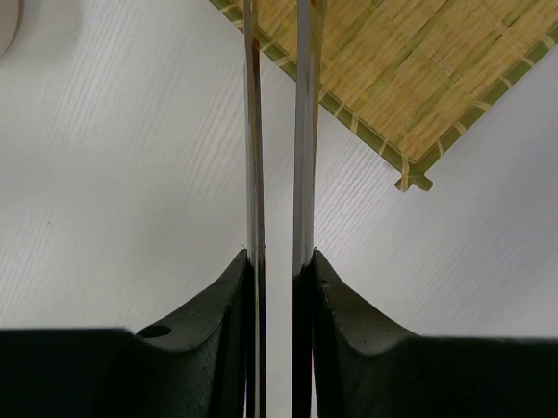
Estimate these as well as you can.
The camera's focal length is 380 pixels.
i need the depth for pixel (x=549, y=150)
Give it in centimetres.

24.8 cm

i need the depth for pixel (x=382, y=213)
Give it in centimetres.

27.9 cm

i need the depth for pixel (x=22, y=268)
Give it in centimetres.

33.8 cm

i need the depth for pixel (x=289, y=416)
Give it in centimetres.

36.5 cm

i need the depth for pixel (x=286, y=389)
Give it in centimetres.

35.3 cm

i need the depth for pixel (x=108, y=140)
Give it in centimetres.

28.5 cm

